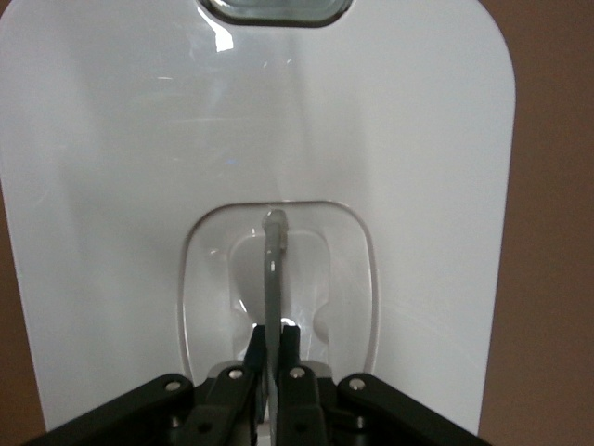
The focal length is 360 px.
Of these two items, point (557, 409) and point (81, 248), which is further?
point (557, 409)

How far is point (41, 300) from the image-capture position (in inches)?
7.98

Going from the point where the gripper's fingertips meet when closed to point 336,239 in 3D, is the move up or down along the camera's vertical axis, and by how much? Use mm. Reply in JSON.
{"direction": "up", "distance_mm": 55}

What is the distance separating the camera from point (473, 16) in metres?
0.189

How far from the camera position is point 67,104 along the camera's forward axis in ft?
0.601

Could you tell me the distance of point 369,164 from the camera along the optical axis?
0.209m

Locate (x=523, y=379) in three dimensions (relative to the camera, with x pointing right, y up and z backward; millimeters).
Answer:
(176, -119, -279)

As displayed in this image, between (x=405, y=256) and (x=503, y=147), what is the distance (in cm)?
8.8

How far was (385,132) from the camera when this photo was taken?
0.202 m

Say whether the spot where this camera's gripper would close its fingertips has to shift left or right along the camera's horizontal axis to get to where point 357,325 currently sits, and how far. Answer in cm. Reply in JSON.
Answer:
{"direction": "right", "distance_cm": 4.7}

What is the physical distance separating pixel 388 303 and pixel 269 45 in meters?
0.164

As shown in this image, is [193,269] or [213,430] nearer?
[213,430]

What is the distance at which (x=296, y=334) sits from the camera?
0.497 ft

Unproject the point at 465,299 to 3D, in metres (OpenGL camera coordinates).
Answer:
(0.107, -0.047, -0.231)

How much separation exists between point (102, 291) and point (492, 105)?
249 mm

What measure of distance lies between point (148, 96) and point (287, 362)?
15.0cm

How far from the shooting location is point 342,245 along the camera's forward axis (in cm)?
22.3

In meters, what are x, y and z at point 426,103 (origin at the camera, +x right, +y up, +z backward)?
(0.070, 0.068, -0.199)

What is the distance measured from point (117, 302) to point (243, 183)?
0.102 meters

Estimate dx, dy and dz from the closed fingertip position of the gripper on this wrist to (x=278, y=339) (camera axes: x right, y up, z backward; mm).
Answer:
(1, 15, 13)

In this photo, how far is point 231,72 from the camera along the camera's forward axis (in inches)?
7.27

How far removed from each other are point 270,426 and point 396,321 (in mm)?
108

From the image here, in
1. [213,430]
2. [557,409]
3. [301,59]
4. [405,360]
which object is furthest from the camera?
[557,409]

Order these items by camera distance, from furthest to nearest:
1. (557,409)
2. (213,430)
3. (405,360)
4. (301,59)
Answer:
1. (557,409)
2. (405,360)
3. (301,59)
4. (213,430)

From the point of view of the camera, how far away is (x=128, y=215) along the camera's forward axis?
0.204 meters

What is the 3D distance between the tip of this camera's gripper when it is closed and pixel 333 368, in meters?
0.072
